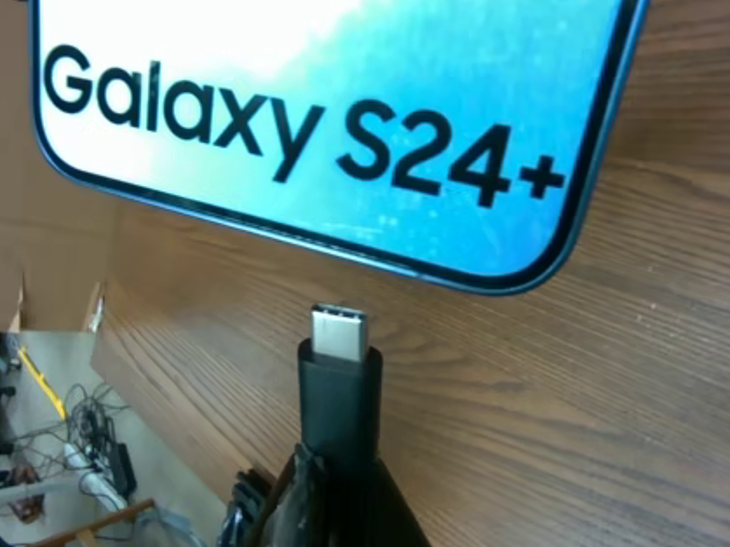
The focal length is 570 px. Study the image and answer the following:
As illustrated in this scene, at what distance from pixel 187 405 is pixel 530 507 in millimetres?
424

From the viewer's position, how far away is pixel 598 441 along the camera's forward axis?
36.1 centimetres

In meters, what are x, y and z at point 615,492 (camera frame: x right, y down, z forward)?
(0.156, 0.136, 0.352)

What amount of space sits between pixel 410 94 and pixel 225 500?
0.62 m

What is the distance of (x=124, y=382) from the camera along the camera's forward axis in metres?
0.76

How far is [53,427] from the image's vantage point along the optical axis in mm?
2356

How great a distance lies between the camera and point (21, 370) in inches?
104.16

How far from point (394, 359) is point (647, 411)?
194mm

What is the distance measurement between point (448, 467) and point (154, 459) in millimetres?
1666

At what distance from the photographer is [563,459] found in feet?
1.23

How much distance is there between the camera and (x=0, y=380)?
9.221ft

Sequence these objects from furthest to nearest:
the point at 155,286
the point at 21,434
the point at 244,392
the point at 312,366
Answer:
the point at 21,434, the point at 155,286, the point at 244,392, the point at 312,366

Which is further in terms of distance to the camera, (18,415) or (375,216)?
(18,415)

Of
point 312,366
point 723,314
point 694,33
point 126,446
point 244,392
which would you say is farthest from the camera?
point 126,446

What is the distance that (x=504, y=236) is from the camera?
6.1 cm

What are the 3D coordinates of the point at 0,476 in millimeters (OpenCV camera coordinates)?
(-1706, 951, 2581)

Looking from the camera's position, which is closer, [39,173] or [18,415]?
[39,173]

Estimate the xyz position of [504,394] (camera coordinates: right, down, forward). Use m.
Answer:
(0.099, 0.086, 0.405)

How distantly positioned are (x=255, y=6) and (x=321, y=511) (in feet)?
0.20

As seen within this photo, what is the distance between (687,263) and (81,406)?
2.35 meters

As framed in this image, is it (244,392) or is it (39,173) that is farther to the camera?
(39,173)

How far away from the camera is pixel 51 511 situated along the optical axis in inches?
90.45

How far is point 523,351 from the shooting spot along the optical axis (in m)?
0.40
